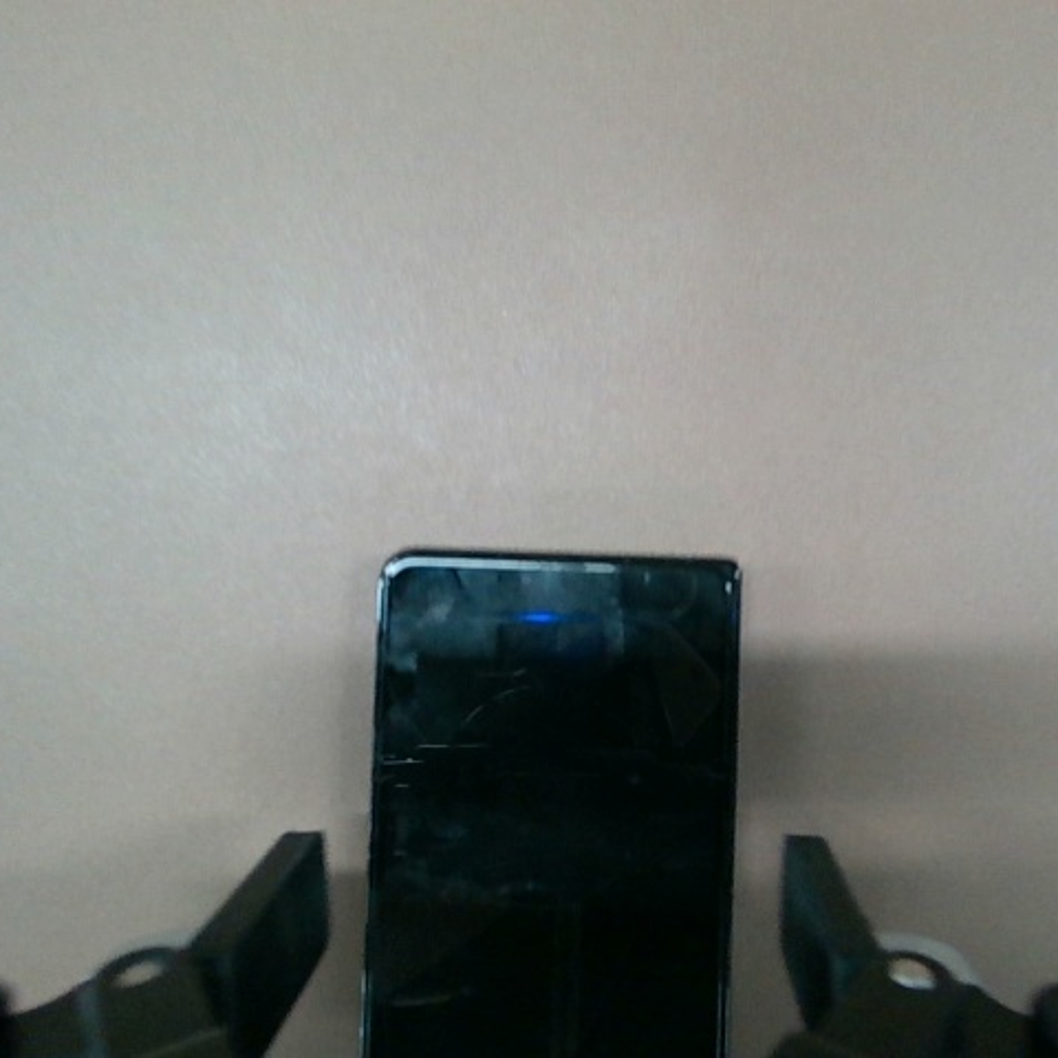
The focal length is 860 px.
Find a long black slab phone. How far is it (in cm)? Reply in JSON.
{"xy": [558, 706], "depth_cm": 15.3}
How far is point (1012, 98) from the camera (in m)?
0.181
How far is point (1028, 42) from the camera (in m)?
0.182
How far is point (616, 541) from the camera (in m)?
0.174
